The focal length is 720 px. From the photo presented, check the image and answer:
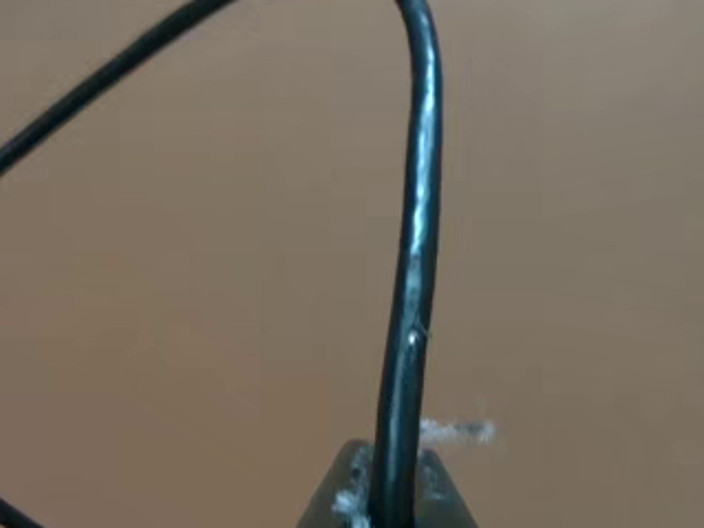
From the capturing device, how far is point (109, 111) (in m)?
0.446

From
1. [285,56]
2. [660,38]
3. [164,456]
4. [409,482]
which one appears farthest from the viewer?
[164,456]

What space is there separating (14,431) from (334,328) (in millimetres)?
239

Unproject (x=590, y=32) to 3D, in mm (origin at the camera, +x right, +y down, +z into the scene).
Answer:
(132, -128, 382)

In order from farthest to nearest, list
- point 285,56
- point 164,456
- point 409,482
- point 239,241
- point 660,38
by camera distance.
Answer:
point 164,456 > point 239,241 > point 285,56 > point 660,38 > point 409,482

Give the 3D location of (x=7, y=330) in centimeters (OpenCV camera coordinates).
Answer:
(-22.7, 4.3, 49.4)

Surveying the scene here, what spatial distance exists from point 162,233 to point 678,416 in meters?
0.336

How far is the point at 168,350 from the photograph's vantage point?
475 millimetres

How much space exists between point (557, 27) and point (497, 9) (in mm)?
35

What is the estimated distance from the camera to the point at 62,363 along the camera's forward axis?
0.492 metres

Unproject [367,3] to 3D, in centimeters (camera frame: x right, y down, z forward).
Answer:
(0.9, -14.8, 40.1)

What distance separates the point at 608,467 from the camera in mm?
439

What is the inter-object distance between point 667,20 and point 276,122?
0.228 meters

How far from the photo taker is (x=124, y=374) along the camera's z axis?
485 mm

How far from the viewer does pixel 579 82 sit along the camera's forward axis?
38.9cm

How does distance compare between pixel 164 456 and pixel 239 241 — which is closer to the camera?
pixel 239 241

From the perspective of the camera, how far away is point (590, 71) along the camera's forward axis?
0.387 meters

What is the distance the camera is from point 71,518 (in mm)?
517

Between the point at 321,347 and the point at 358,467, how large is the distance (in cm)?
37.0

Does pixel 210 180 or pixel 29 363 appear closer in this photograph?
pixel 210 180

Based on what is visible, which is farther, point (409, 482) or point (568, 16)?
point (568, 16)

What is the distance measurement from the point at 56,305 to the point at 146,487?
13.5 cm

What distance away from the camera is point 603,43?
38.2cm
